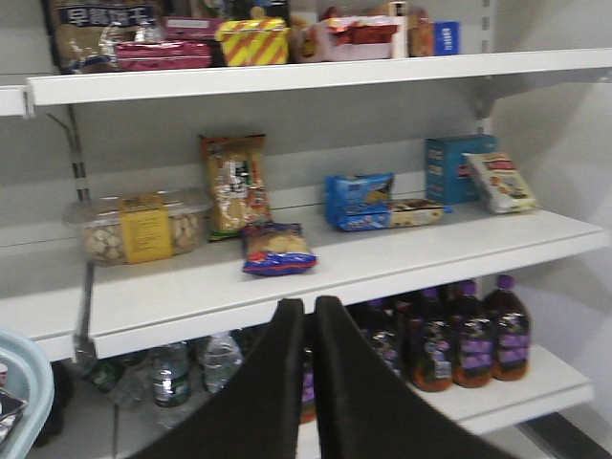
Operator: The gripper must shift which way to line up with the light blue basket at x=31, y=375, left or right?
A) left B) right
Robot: A
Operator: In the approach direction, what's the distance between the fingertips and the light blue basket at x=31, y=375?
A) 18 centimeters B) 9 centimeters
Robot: A
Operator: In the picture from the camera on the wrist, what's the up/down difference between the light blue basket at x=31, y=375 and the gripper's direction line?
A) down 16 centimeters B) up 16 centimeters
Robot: A
